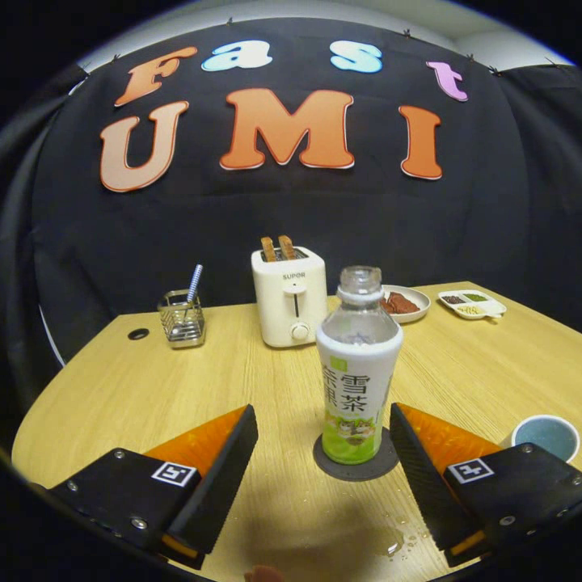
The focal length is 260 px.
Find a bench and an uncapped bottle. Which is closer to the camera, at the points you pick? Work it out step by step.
Bench: at (140, 396), depth ≈ 30.9 cm
Uncapped bottle: at (358, 364), depth ≈ 15.7 cm
Depths: 15.7 < 30.9
Answer: uncapped bottle
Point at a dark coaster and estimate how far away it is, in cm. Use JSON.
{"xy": [358, 467], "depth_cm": 22.2}
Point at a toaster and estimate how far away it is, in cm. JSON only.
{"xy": [289, 297], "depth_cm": 43.0}
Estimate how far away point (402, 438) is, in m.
0.116
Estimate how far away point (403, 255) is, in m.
0.769
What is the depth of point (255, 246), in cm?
66.2
